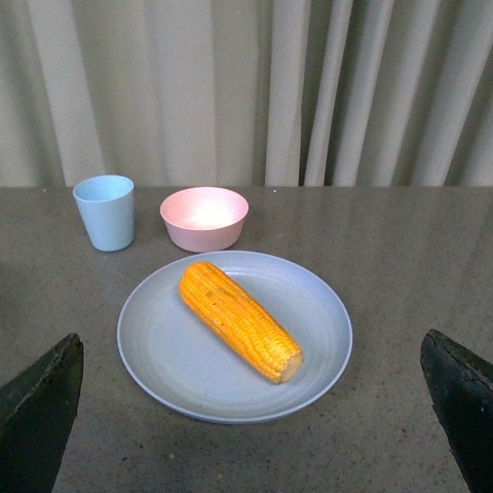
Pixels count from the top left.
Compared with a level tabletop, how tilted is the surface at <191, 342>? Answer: 2°
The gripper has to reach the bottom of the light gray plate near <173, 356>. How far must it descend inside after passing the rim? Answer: 24 mm
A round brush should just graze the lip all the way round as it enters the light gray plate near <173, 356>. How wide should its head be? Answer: 213 mm
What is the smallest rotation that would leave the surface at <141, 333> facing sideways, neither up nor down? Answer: 57°
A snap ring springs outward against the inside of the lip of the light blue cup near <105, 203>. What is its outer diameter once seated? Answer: 70 mm
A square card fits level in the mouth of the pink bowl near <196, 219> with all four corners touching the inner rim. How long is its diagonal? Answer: 109 mm
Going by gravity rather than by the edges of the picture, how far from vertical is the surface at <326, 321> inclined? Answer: 51°
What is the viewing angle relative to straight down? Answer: 57°
